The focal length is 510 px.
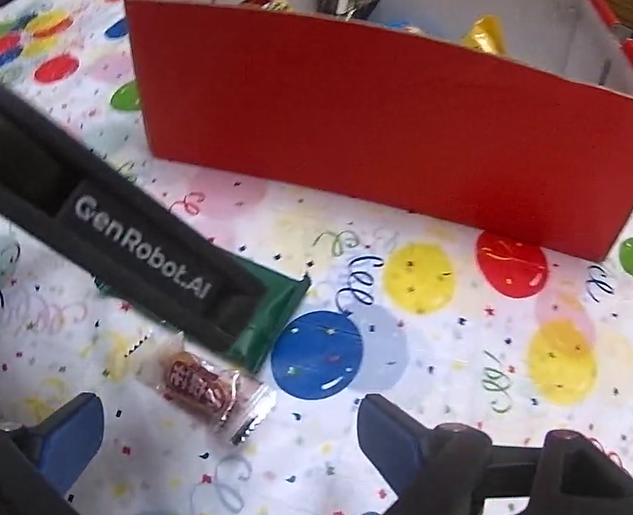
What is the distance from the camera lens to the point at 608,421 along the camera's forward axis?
205 mm

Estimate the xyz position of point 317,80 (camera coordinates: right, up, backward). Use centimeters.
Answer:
(0.2, 8.2, -23.0)

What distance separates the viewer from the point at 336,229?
0.883ft

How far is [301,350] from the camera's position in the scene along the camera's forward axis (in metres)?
0.221

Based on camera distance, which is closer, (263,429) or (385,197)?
(263,429)

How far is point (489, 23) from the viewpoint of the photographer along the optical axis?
276mm

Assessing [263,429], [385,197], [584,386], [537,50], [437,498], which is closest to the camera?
[437,498]

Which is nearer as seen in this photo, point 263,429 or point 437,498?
point 437,498

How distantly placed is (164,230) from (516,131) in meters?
0.183

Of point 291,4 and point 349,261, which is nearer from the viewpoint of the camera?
point 349,261

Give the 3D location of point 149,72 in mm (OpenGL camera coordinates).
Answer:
(-85, 99, -249)

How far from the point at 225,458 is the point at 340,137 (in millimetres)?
160

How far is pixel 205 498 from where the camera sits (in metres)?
0.173

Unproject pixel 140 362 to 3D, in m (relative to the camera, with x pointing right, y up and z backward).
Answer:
(-0.075, -0.045, -0.208)

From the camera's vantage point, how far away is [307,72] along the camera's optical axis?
0.750 ft

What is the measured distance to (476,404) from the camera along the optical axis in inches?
8.20

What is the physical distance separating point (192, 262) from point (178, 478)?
11.3 cm

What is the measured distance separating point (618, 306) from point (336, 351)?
164mm

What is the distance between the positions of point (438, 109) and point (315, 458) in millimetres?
159

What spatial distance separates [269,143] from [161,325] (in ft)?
0.368

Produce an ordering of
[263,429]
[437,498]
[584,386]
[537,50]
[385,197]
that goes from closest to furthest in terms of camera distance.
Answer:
[437,498] → [263,429] → [584,386] → [385,197] → [537,50]

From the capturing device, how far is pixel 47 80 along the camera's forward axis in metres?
0.364

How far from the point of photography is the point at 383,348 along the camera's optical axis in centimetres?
22.4
